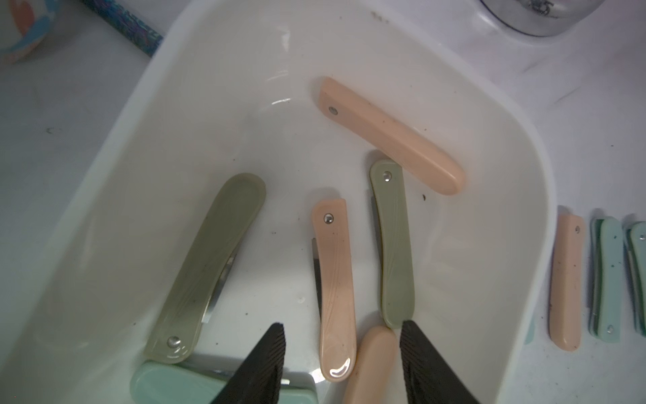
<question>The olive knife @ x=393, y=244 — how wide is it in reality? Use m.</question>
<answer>I'd put it at 0.020 meters.</answer>
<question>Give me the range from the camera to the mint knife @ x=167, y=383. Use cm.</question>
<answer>Roughly 11.1 centimeters from the viewpoint.</answer>
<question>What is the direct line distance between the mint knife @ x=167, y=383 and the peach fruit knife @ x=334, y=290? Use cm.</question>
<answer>That's roughly 9.1 centimeters.</answer>
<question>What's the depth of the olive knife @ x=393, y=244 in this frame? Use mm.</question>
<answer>Approximately 138 millimeters.</answer>
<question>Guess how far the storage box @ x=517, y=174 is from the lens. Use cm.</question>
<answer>That's 10.9 centimeters.</answer>
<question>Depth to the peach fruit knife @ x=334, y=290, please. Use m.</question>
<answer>Depth: 0.131 meters.</answer>
